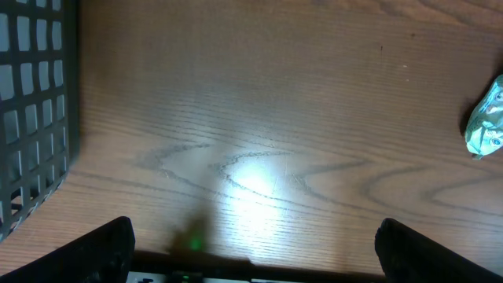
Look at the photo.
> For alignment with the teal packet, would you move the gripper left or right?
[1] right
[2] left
[1] right
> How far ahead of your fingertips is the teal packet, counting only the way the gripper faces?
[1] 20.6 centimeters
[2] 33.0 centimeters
[1] 20.6 centimeters
